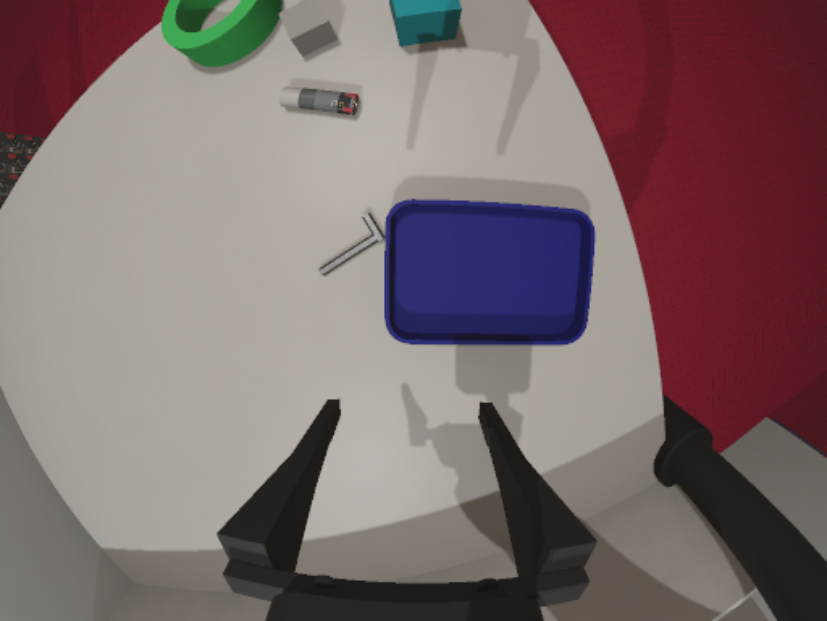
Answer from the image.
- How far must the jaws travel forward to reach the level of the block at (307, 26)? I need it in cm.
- 12.8 cm.
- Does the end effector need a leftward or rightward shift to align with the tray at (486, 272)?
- From what I can see, right.
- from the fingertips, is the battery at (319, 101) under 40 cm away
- yes
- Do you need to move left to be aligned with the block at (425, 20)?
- no
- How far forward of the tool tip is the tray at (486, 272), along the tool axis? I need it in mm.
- 152 mm.
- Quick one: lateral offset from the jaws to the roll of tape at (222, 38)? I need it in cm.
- Close to 15.8 cm left.
